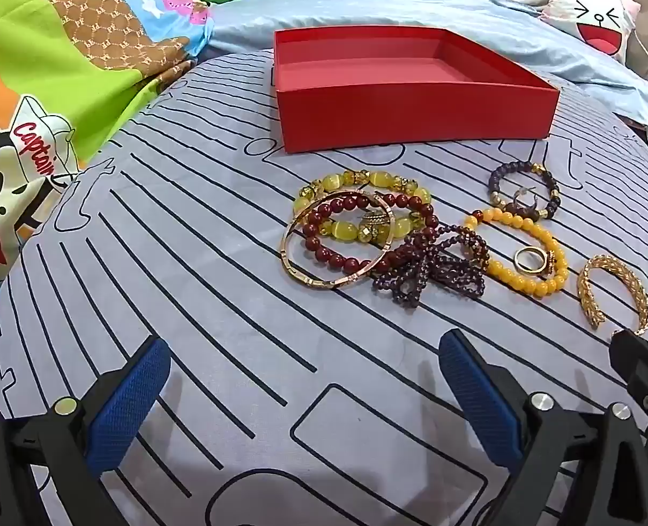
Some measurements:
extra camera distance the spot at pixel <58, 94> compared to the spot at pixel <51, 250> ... 0.076 metres
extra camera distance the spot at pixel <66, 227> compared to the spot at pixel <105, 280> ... 0.029 metres
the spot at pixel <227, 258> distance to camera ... 0.172 metres
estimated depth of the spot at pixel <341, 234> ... 0.175 metres
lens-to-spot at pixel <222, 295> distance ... 0.157 metres
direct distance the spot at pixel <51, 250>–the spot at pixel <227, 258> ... 0.143 metres
